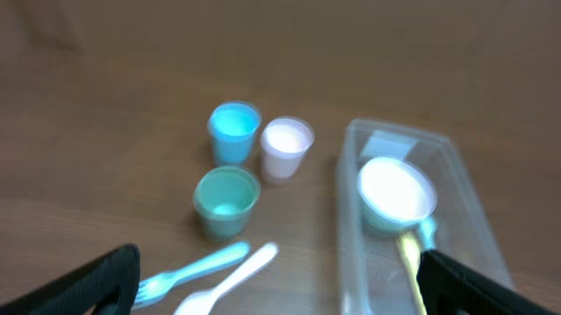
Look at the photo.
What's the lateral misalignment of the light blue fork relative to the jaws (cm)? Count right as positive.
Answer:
-15.7
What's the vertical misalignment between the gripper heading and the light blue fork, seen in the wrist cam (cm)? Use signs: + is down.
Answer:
22.6
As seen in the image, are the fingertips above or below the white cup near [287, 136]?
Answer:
below
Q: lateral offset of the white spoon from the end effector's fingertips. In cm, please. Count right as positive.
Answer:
-2.0
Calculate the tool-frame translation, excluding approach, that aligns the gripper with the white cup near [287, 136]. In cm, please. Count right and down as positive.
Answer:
(0.9, 10.8)
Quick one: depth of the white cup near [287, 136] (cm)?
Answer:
48.5
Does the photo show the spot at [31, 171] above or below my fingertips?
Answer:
above
